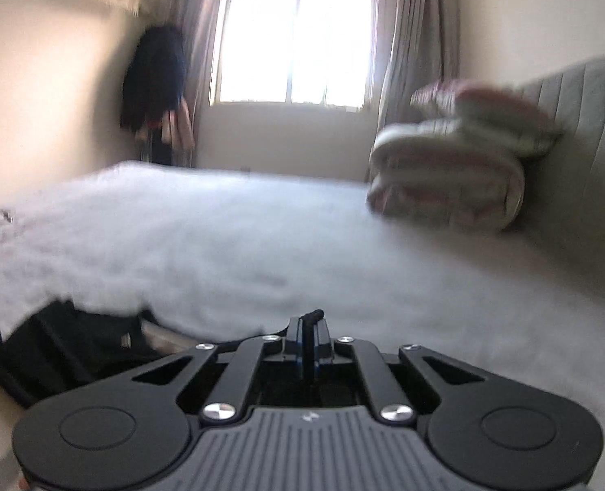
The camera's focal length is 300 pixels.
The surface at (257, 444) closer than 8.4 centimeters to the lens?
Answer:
yes
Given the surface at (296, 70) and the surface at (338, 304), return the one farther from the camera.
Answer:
the surface at (296, 70)
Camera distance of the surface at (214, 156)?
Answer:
239 centimeters
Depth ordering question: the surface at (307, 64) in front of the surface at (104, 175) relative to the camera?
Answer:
no
